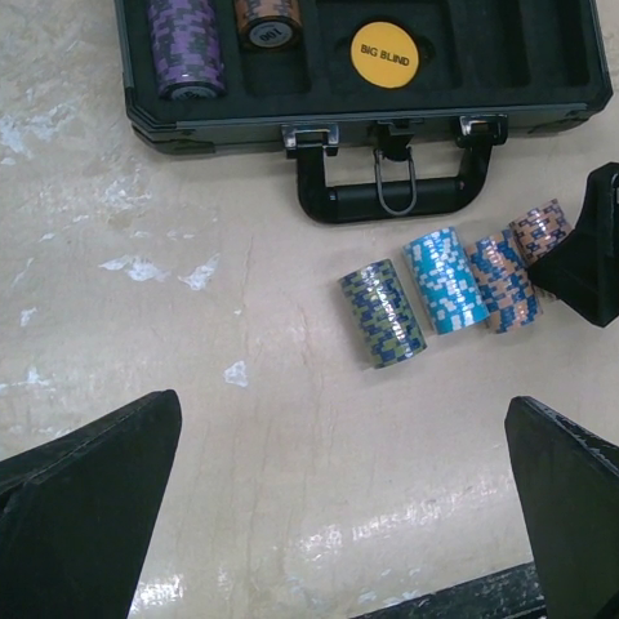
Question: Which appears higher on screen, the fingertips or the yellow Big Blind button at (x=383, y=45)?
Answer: the yellow Big Blind button at (x=383, y=45)

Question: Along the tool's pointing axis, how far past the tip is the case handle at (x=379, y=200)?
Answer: 9 in

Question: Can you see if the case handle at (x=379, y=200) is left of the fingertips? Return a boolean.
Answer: false

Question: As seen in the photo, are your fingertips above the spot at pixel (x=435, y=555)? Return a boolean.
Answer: true

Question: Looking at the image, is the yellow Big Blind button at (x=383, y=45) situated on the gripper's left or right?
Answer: right

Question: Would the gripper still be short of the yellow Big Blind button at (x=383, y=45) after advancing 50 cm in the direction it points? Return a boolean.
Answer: false

